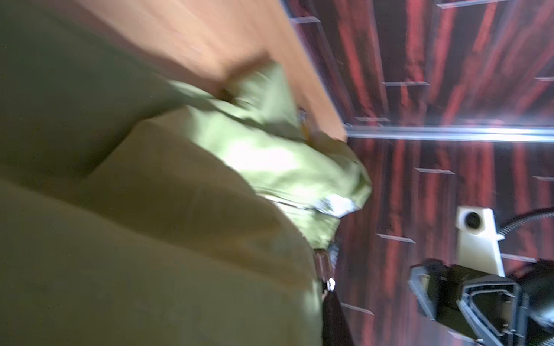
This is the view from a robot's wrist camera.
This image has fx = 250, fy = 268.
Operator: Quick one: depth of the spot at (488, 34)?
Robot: Depth: 40.1 centimetres.
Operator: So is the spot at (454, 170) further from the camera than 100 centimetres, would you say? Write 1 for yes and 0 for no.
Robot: 0
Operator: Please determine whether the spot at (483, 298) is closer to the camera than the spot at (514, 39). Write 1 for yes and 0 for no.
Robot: 1
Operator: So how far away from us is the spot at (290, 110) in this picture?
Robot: The camera is 43.2 centimetres from the spot at (290, 110).
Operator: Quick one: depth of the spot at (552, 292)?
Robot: The spot at (552, 292) sits about 24.6 centimetres away.
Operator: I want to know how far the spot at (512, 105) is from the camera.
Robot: I'd estimate 57.8 centimetres.
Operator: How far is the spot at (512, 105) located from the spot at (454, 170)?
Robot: My estimate is 24.1 centimetres.
